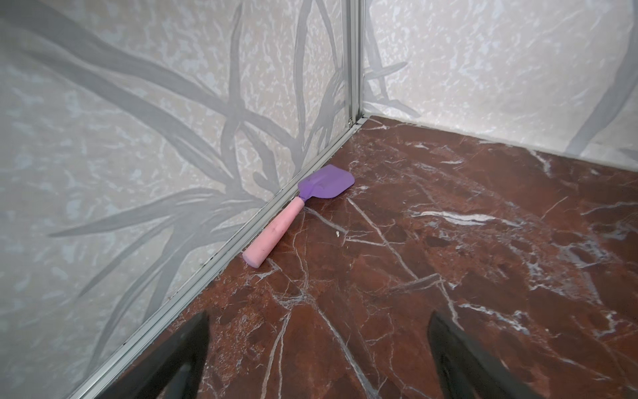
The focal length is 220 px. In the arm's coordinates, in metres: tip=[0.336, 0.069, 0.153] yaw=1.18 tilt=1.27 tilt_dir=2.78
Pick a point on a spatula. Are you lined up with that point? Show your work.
Spatula: at (299, 207)
Where the gripper would land if lowered vertically: (333, 390)
Gap right in the picture ≈ -0.034 m
Gap up in the picture ≈ 0.182 m
Picture right, in the arm's axes = (cos(yaw), sin(yaw)) = (cos(1.18), sin(1.18)) = (0.381, 0.925)
Picture up, in the arm's axes = (-sin(yaw), cos(yaw)) = (-0.925, 0.381)
Move = gap right × picture right + gap up × picture up = -0.034 × (0.381, 0.925) + 0.182 × (-0.925, 0.381) = (-0.181, 0.038) m
Goal = tip + move = (0.336, 0.069) + (-0.181, 0.038) = (0.155, 0.107) m
Distance to move = √((-0.181)² + 0.038²) = 0.185 m
Lined up (within 0.02 m)? 0.185 ≥ 0.02, so no
